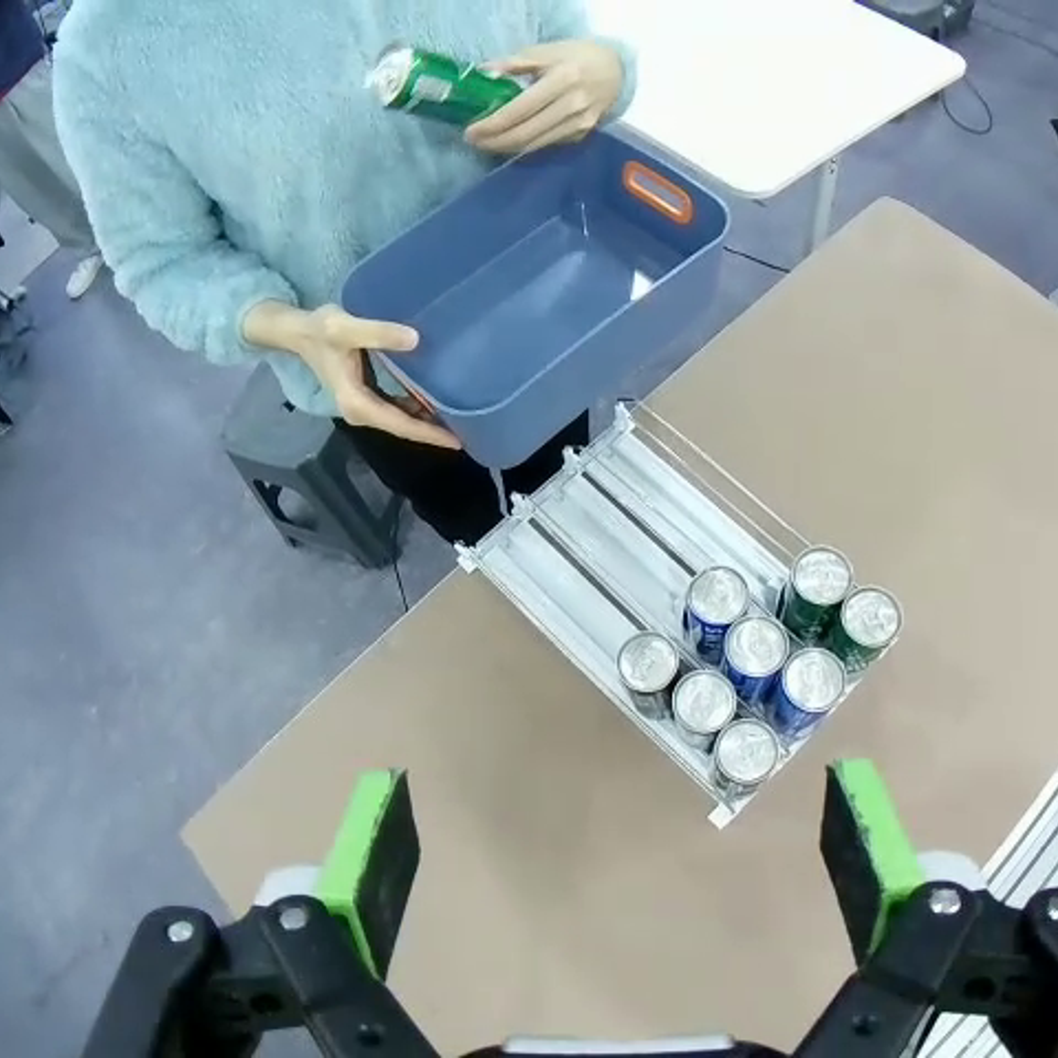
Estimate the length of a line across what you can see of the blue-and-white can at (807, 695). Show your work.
True size ~ 4.8 cm
Edges: (783, 670), (825, 713)
Size in the image = sqrt((825 - 783)**2 + (713 - 670)**2) = 60 px
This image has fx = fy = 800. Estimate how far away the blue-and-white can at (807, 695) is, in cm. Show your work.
Distance = focal length * true size / size in the image = 800 * 4.8 / 60 = 64.0 cm
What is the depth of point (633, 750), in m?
0.732
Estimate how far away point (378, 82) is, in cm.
48.0
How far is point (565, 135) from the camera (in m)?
0.570
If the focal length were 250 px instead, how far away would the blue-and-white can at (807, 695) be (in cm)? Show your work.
Distance = focal length * true size / size in the image = 250 * 4.8 / 60 = 20.0 cm
